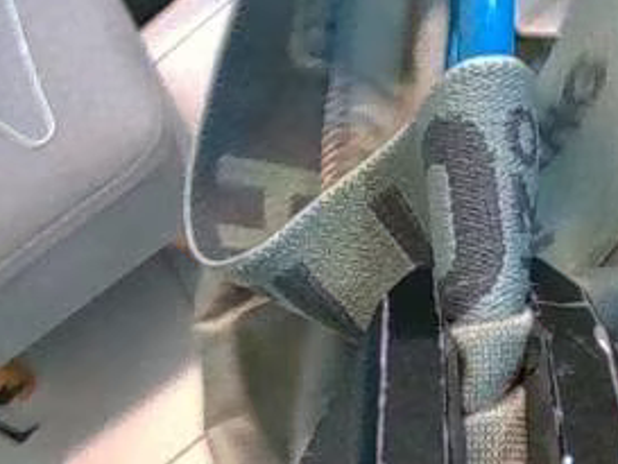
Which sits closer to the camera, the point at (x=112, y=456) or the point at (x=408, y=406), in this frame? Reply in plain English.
Checking the point at (x=112, y=456) against the point at (x=408, y=406), the one with less depth is the point at (x=408, y=406).
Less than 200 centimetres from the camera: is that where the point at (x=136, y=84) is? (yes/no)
Yes.
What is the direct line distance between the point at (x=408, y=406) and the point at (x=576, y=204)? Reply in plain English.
The estimated distance from the point at (x=576, y=204) to the point at (x=408, y=406) is 4.8 centimetres.
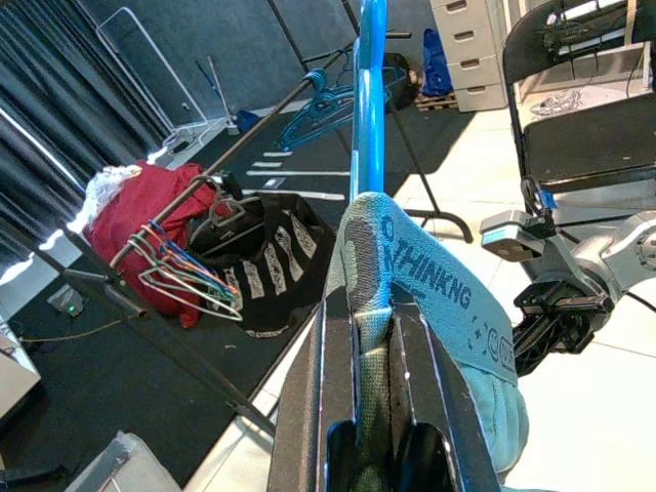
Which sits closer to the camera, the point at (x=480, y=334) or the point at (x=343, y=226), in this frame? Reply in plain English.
Checking the point at (x=480, y=334) against the point at (x=343, y=226), the one with less depth is the point at (x=343, y=226).
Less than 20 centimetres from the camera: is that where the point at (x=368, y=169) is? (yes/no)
Yes.
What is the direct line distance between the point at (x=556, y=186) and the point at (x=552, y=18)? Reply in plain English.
The estimated distance from the point at (x=552, y=18) to the point at (x=556, y=186) is 42.4 centimetres.
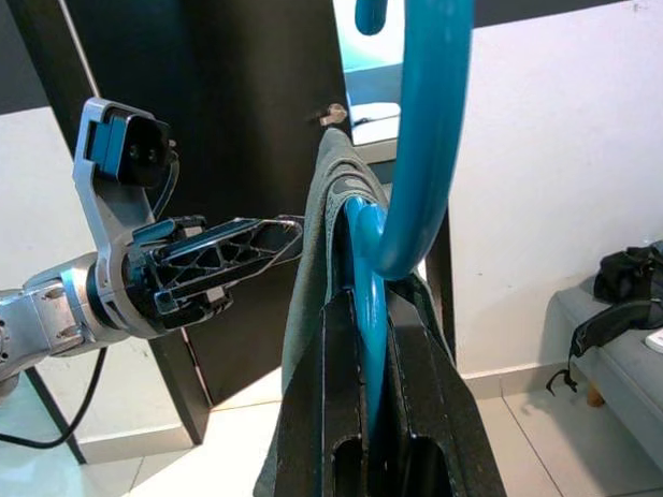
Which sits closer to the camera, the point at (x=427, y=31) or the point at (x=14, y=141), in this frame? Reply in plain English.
Checking the point at (x=427, y=31) against the point at (x=14, y=141), the one with less depth is the point at (x=427, y=31).
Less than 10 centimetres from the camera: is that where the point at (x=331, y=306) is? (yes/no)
Yes.
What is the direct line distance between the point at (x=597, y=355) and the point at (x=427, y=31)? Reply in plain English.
The estimated distance from the point at (x=427, y=31) to the point at (x=597, y=355) is 107.0 centimetres.
